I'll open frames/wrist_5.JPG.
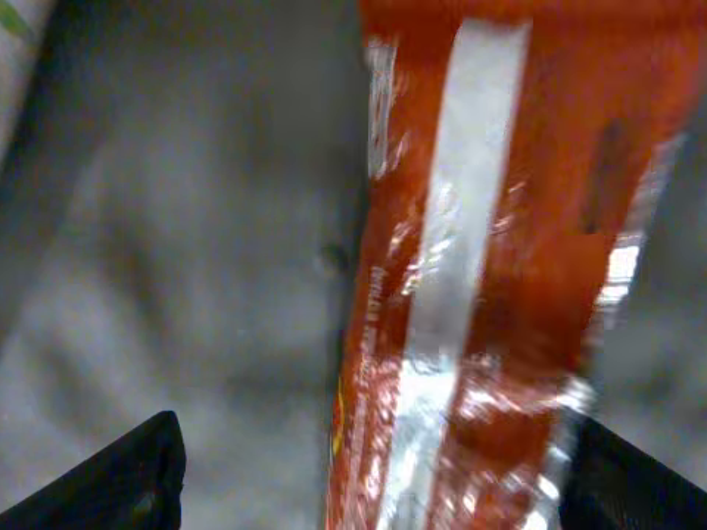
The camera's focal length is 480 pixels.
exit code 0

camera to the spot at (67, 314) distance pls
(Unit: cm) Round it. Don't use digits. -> Ten centimetres.
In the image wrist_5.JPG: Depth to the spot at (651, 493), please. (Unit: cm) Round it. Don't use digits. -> Six centimetres.
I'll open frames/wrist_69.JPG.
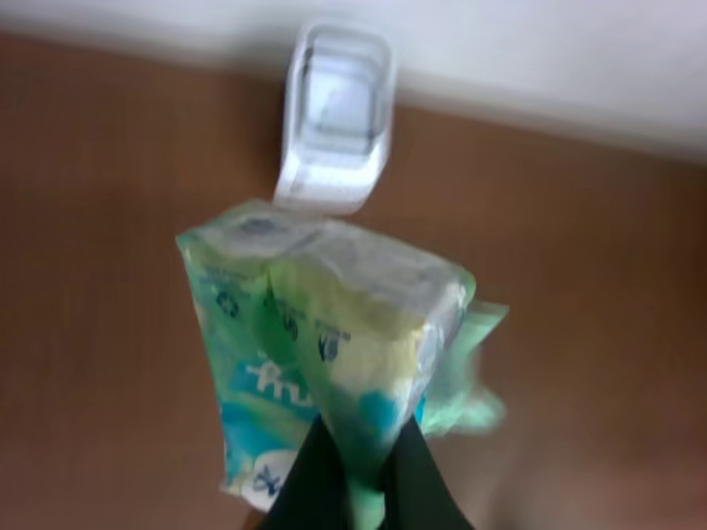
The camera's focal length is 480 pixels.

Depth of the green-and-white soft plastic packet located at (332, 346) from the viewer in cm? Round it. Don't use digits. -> Eight centimetres.
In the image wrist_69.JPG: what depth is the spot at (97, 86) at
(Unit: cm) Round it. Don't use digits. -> Forty-four centimetres.
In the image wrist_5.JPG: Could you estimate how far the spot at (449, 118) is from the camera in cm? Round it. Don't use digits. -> Eight centimetres.
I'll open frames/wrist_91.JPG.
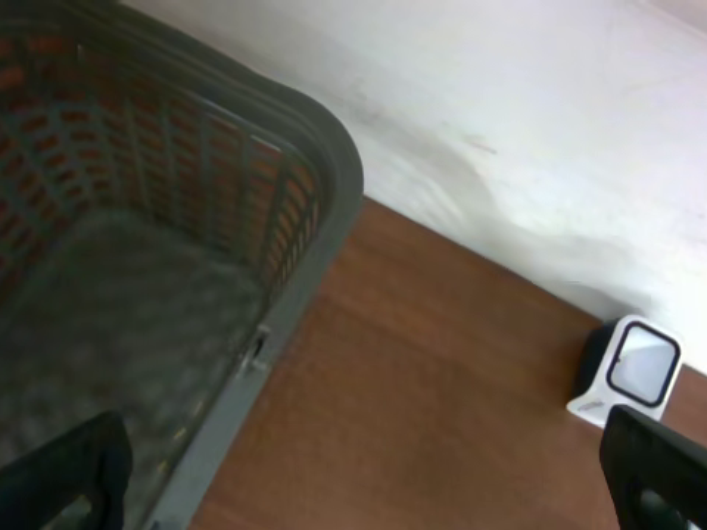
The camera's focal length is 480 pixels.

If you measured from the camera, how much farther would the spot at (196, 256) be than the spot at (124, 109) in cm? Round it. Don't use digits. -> Fourteen centimetres.
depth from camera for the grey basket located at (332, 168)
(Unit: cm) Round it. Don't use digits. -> Thirty-one centimetres.
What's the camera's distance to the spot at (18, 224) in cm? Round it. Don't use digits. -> Forty-five centimetres.
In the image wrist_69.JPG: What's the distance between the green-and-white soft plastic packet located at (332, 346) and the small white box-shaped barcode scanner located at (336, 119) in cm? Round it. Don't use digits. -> Thirty-seven centimetres.
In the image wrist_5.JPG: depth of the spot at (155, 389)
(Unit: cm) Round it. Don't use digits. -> Eleven centimetres.
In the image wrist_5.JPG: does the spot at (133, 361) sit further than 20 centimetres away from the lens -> No.
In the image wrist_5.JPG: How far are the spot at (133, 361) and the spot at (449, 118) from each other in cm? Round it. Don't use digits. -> Eight centimetres.
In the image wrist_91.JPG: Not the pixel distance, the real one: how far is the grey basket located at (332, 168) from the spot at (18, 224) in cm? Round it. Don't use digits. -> Thirty-three centimetres.
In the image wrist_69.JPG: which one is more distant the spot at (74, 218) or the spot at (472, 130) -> The spot at (472, 130).
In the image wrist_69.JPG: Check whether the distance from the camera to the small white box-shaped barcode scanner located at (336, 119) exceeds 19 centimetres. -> Yes.
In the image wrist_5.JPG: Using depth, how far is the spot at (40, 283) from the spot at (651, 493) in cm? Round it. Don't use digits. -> Twelve centimetres.
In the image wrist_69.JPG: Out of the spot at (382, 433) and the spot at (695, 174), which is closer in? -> The spot at (382, 433).
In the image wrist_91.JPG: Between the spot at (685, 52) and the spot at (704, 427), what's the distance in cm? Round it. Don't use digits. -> Fifty-one centimetres.
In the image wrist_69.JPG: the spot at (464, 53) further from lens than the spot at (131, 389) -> Yes.
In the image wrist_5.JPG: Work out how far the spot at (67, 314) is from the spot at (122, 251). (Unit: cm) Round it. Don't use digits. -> Two centimetres.
